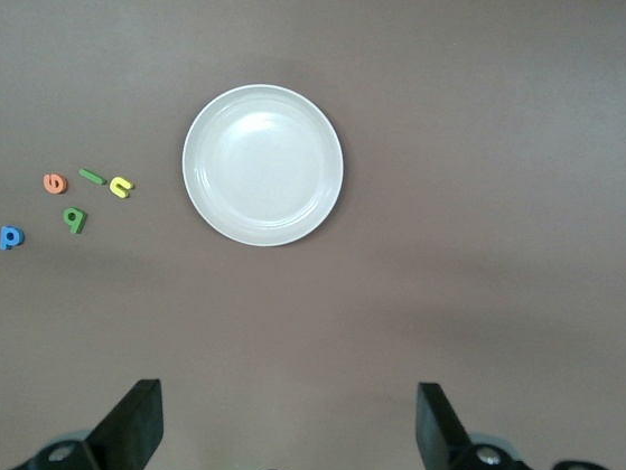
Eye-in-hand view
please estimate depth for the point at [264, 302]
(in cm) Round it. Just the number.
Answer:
60
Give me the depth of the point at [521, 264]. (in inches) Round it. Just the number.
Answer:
23
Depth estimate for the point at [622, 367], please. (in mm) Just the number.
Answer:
605
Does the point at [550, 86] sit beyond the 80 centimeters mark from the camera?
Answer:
No
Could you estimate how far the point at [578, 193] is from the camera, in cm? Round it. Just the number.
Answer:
55
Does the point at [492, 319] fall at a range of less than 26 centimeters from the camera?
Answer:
No
